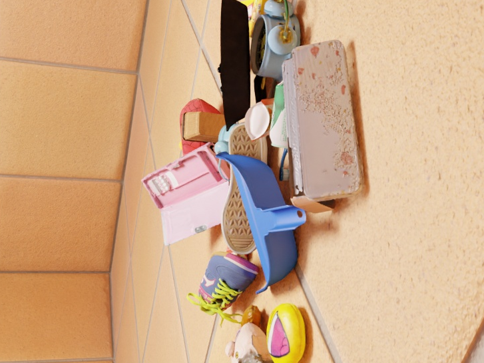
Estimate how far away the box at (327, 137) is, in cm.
82.2
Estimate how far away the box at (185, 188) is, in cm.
135.4
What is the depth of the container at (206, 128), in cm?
131.4
